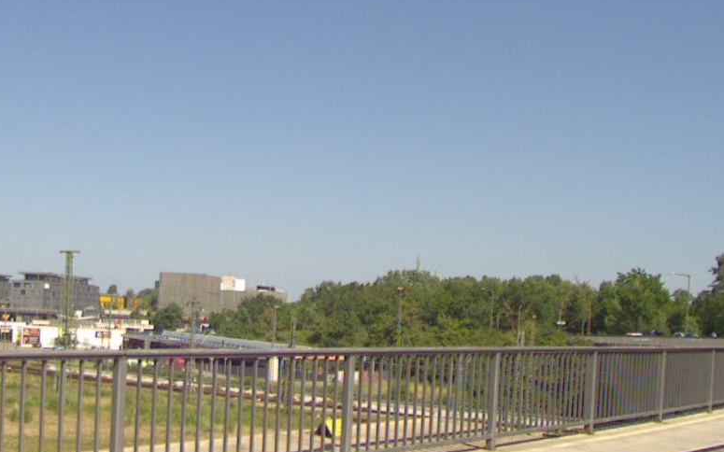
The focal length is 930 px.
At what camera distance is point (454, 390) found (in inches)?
344

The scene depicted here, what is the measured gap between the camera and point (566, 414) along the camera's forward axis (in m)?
10.7

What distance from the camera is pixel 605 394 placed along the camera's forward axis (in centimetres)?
1151

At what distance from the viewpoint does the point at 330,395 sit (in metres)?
7.36

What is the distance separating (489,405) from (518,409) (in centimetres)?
68

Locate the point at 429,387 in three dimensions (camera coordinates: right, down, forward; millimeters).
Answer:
(590, 1394, 8452)

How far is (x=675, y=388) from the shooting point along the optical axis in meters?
13.6

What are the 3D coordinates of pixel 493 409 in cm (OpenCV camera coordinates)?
(127, 175, 936)

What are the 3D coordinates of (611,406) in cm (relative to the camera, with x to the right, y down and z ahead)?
(293, 212, 1168)

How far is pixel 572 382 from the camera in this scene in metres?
10.9

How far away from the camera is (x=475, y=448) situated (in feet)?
30.6

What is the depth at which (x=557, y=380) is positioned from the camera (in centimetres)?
1045

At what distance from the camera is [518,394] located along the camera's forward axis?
9794 millimetres
